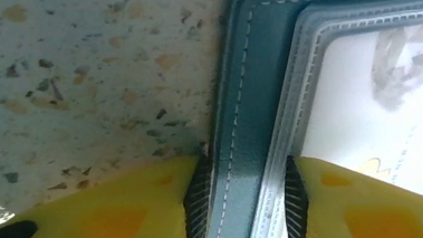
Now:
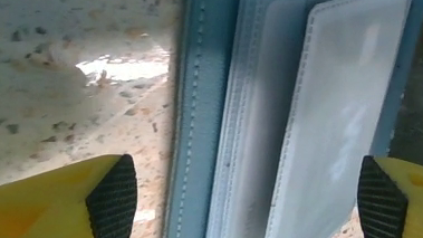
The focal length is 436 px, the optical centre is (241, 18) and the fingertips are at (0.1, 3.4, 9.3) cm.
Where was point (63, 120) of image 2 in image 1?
[74, 164]
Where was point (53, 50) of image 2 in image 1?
[61, 87]
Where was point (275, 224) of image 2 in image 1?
out of view
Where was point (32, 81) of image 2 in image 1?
[36, 123]
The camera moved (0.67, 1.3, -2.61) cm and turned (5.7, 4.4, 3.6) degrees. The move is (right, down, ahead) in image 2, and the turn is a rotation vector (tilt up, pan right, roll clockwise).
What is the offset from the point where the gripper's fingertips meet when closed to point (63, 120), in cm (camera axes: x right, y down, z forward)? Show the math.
Same point in image 1: (74, 164)
Lens distortion: small
Corrected for the turn = (74, 164) rotated by (-5.7, -4.4, -3.6) degrees = (38, 232)
Disparity in y = 232 - 120 = 112 px
Pixels from centre = 232 - 18 = 214 px
Depth = (focal length * move down - pixels from centre * move ahead) / disparity = (436 * 1.3 - 214 * (-2.61)) / 112 = (566.8 - (-558.54)) / 112 = 1125.34 / 112 = 10.0 cm
Right of the camera = (x - centre x) * depth / focal length = (63 - 241) * 10.0 / 436 = -4.1 cm
Down from the camera = (y - centre y) * depth / focal length = (120 - 18) * 10.0 / 436 = 2.3 cm
Offset = (right, down, depth) - fingertips = (-4.1, 2.3, 10.0) - (0.1, 3.4, 9.3) = (-4.2, -1.1, 0.7) cm
Would closing now pinch that exact spot? maybe
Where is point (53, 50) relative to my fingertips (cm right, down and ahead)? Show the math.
Same point in image 1: (61, 87)
Lens distortion: small
Corrected for the turn = (61, 87) rotated by (-5.7, -4.4, -3.6) degrees = (22, 149)
Disparity in y = 149 - 50 = 99 px
Pixels from centre = 149 - 18 = 131 px
Depth = (focal length * move down - pixels from centre * move ahead) / disparity = (436 * 1.3 - 131 * (-2.61)) / 99 = (566.8 - (-341.91)) / 99 = 908.71 / 99 = 9.2 cm
Right of the camera = (x - centre x) * depth / focal length = (53 - 241) * 9.2 / 436 = -4.0 cm
Down from the camera = (y - centre y) * depth / focal length = (50 - 18) * 9.2 / 436 = 0.7 cm
Offset = (right, down, depth) - fingertips = (-4.0, 0.7, 9.2) - (0.1, 3.4, 9.3) = (-4.1, -2.7, -0.1) cm
Would closing now pinch that exact spot? no
